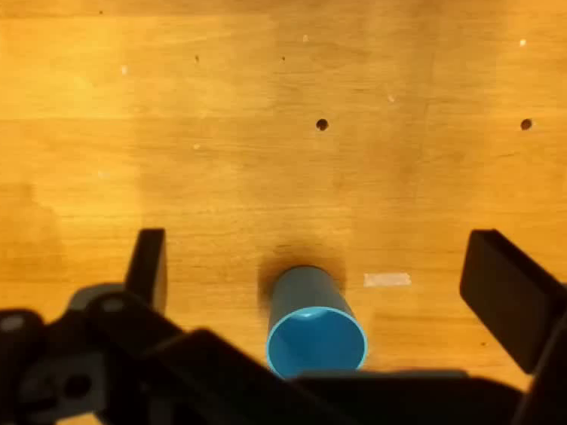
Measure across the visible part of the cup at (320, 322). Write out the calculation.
Physical size ≈ 7.3 cm
Opposite edges: (268, 322), (357, 322)
Apparent size = 357 - 268 = 89 px
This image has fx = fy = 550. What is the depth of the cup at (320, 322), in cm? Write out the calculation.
Depth = focal length · physical size / apparent size = 550 · 7.3 / 89 = 45.1 cm
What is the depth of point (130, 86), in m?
0.444
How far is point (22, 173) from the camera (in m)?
0.474
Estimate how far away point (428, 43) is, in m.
0.420
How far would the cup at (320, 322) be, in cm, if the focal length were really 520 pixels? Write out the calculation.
Depth = focal length · physical size / apparent size = 520 · 7.3 / 89 = 42.7 cm
